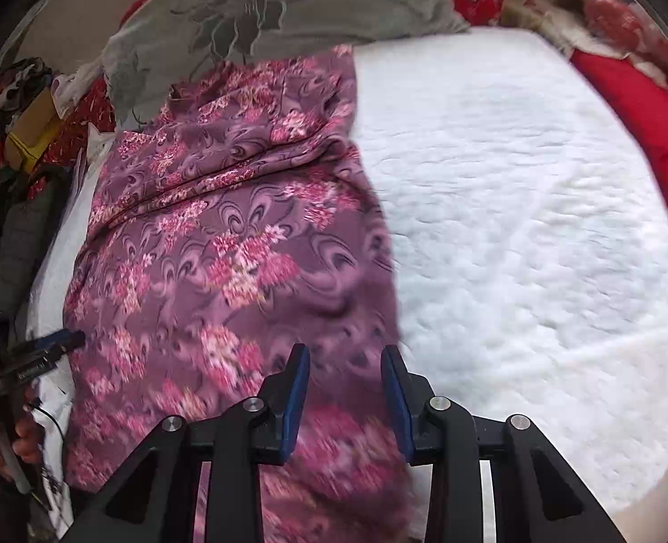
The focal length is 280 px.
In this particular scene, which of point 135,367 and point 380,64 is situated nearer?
point 135,367

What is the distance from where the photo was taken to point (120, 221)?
0.25 m

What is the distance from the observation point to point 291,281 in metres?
0.18

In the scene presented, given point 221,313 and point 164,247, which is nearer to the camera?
point 221,313

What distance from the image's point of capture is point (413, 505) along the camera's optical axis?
0.352 feet

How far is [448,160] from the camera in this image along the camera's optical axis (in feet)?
0.59

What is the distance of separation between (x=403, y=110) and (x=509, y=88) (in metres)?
0.12

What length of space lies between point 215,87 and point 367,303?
35.3 cm

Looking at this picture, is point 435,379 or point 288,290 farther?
point 288,290

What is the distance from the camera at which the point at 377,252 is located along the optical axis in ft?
0.55

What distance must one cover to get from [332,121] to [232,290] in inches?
6.29

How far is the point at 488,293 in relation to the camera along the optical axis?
0.14 m

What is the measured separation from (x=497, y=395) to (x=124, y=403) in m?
0.31

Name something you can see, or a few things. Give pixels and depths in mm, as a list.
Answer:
- white quilt (537, 224): 143 mm

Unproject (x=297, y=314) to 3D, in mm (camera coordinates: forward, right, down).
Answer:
(168, -23, 27)

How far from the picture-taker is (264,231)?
196 mm

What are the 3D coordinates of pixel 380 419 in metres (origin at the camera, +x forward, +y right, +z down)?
(0.131, 0.025, 0.080)

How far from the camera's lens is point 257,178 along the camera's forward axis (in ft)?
0.71
